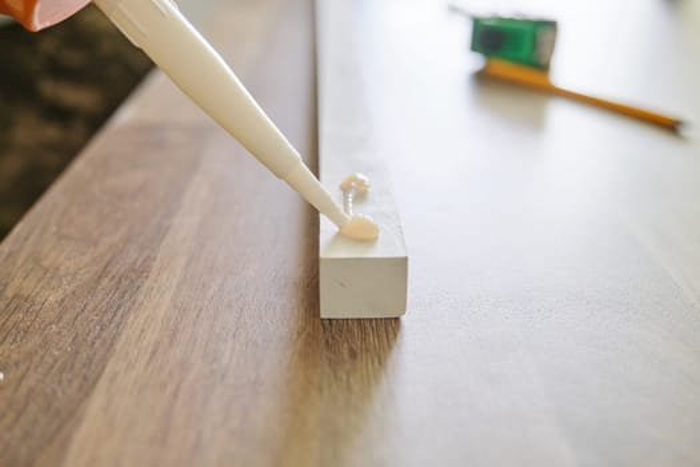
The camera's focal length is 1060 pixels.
Give me the range from the camera to the spot at [162, 162].
Approx. 65.6 cm
Which lies at the greater depth: the yellow pencil or the spot at [34, 320]?
The yellow pencil
What's the distance to the green tool at [512, 38] from the camera position?
Approx. 76.3 cm
